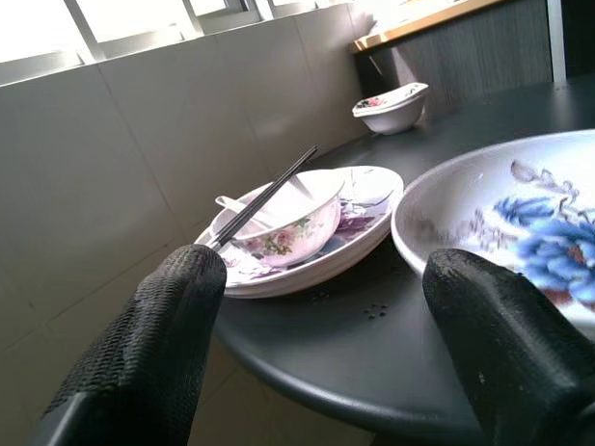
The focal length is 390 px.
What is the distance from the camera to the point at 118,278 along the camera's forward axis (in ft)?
1.651

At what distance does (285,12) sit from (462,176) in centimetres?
71.8

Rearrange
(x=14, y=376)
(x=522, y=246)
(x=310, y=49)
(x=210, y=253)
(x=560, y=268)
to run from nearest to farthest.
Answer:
(x=210, y=253) → (x=560, y=268) → (x=522, y=246) → (x=14, y=376) → (x=310, y=49)

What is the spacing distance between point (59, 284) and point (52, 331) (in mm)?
54

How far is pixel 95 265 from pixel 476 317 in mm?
496

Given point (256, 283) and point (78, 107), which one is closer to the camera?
point (256, 283)

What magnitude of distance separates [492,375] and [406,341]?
0.555 feet

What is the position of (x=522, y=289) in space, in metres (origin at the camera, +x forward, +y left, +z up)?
(0.070, -0.040, -0.012)

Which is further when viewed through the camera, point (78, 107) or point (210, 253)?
point (78, 107)

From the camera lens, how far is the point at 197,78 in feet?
1.942

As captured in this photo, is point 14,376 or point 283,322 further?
point 14,376

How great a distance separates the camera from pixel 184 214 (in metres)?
0.574

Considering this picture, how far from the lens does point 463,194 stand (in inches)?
11.58

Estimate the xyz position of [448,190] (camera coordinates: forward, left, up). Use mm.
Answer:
(293, -113, 25)

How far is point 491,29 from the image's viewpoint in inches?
27.08

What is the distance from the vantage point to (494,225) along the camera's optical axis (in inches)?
10.82

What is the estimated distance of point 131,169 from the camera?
0.517 metres

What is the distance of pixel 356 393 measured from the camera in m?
0.212

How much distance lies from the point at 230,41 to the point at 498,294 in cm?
67.1

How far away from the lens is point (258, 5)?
31.60 inches

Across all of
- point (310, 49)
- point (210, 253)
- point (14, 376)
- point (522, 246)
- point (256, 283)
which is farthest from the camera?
point (310, 49)

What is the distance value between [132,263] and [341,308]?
1.129 ft

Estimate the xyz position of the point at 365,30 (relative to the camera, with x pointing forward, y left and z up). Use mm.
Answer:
(910, -157, 451)
